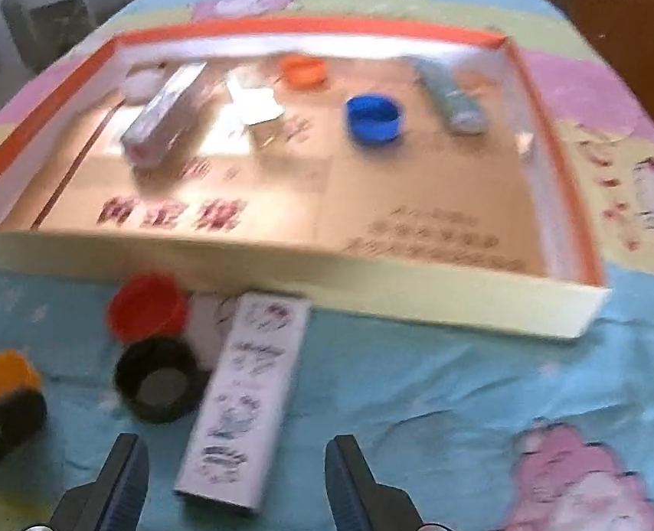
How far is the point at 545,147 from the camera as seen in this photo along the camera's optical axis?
21.9 centimetres

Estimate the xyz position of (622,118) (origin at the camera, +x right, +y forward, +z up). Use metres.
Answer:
(0.224, 0.291, 0.114)

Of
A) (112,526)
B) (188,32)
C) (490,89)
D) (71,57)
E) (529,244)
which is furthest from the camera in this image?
(71,57)

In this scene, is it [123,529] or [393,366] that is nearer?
[123,529]

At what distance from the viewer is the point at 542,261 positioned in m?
0.19

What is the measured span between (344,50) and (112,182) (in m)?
0.19

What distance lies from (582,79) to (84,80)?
15.15 inches

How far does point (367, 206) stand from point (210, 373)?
0.334 ft

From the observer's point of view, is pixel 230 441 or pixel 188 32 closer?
pixel 230 441

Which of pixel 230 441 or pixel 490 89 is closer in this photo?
pixel 230 441

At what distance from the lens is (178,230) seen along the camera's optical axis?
0.675 feet

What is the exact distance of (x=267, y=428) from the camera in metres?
0.14

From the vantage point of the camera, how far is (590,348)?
0.16 m

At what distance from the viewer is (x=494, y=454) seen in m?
0.14

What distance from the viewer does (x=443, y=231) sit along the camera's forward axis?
0.20m

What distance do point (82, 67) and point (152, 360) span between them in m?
0.25

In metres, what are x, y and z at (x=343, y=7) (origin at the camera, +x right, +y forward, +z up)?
(0.026, 0.418, 0.254)

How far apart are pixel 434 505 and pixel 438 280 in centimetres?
7.1

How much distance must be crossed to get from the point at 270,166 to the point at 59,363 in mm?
135

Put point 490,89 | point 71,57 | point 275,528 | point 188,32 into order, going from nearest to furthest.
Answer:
point 275,528
point 490,89
point 188,32
point 71,57

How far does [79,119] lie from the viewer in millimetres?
281

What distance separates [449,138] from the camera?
24.3 cm

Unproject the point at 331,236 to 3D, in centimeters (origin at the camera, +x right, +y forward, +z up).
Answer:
(0.2, 20.1, 1.2)
